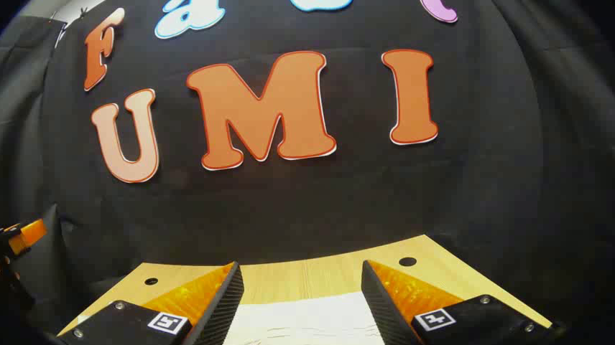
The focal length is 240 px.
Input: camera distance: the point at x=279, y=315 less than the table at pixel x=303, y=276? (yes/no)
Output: yes
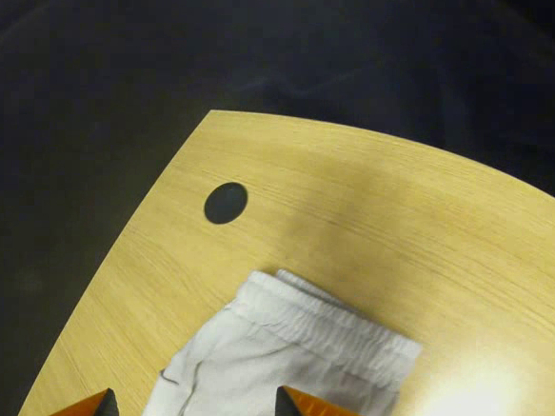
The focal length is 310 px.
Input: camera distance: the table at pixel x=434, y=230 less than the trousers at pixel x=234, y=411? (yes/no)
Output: no
